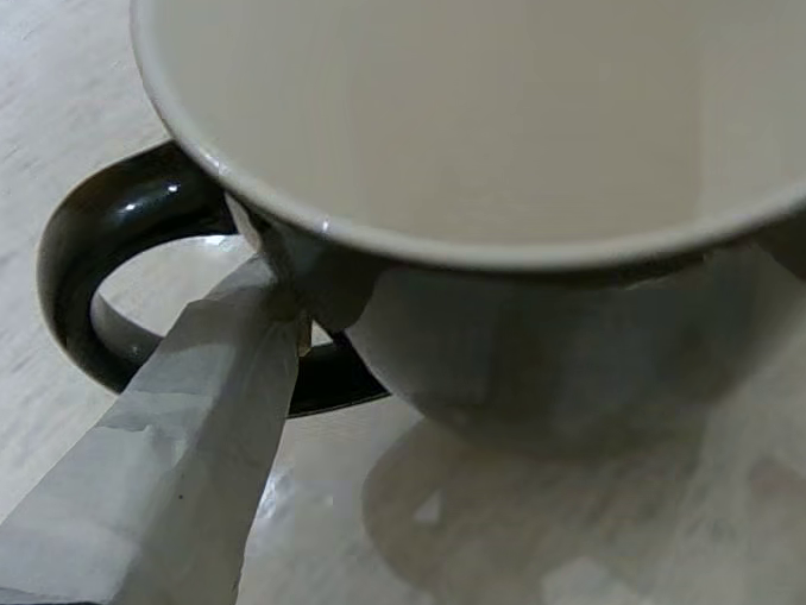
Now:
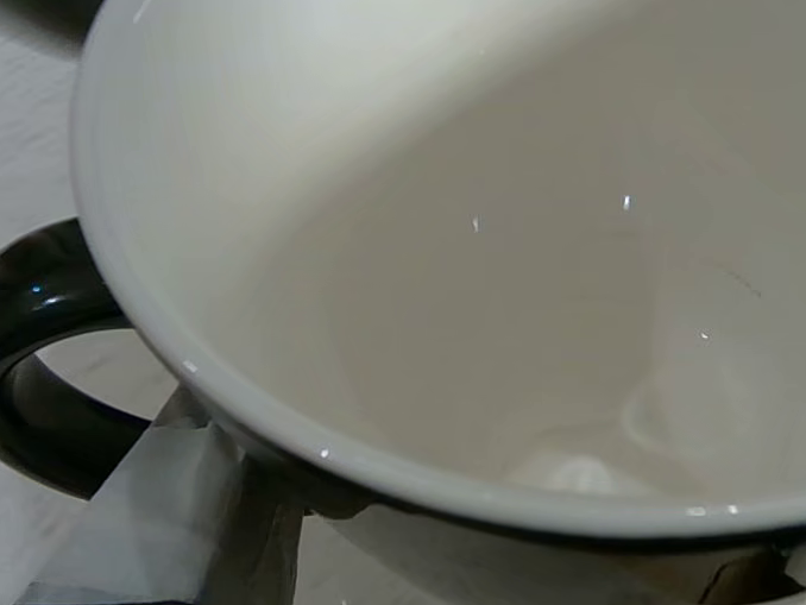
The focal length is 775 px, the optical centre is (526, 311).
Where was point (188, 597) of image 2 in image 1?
on the gripper
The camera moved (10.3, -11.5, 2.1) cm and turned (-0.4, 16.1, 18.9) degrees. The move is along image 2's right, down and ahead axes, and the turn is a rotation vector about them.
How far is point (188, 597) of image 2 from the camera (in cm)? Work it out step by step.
In image 1: it moves with the camera, so can't triangulate
Estimated depth ≈ 7.9 cm
